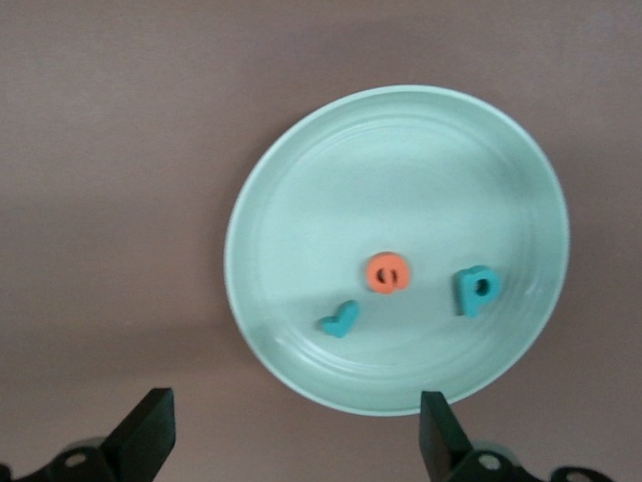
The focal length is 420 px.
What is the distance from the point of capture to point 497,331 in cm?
26.6

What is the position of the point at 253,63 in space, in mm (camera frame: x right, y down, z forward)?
(-37, -97, 230)

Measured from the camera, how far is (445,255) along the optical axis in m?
0.26

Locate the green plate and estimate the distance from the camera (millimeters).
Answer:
(413, 160), 244 millimeters

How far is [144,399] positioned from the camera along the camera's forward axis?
5.43 inches

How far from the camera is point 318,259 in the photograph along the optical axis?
256mm

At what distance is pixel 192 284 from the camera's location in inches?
10.27

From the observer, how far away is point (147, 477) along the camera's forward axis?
12.7cm

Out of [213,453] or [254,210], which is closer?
[254,210]

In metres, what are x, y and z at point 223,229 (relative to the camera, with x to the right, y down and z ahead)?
(-0.058, -0.007, 0.253)

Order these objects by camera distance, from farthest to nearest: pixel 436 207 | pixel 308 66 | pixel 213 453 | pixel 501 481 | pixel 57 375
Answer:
pixel 213 453 → pixel 57 375 → pixel 436 207 → pixel 308 66 → pixel 501 481

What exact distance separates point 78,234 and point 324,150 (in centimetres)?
15.4

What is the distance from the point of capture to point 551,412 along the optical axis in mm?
298

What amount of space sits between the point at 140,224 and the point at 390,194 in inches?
5.88

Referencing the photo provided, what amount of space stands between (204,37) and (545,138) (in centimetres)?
20.4

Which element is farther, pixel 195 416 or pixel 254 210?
pixel 195 416

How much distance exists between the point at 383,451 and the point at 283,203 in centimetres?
19.6

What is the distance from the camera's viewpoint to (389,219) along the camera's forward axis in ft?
0.83
